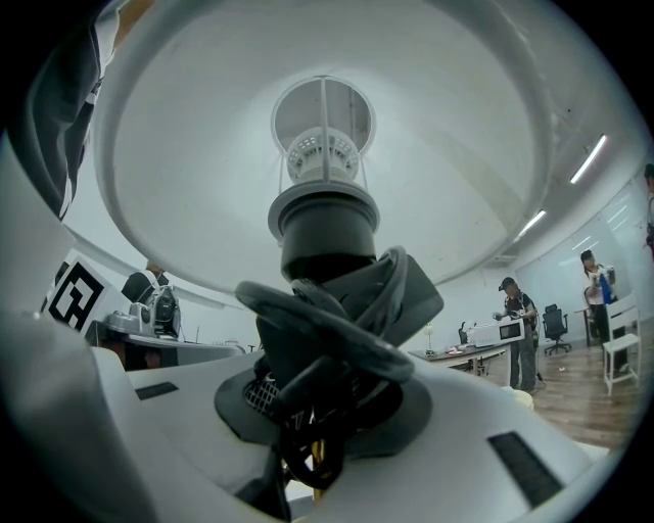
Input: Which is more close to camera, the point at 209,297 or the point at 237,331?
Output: point at 209,297
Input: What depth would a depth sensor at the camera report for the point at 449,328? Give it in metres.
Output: 2.97
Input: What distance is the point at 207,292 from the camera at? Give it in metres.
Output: 2.54
